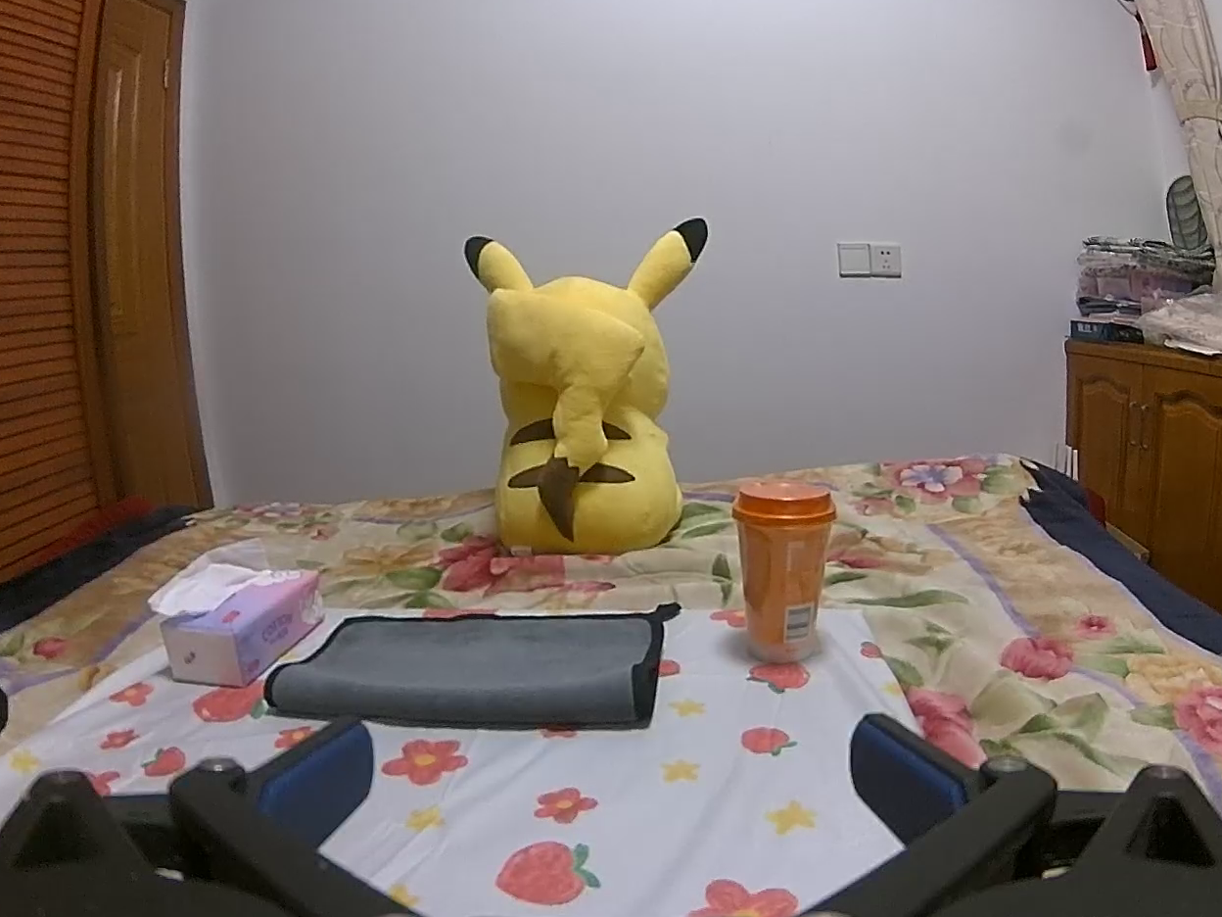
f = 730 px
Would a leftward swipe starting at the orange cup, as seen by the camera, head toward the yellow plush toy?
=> yes
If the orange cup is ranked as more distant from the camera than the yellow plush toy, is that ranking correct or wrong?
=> wrong
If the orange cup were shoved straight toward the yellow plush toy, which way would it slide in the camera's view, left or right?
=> left
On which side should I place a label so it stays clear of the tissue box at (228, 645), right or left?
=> right
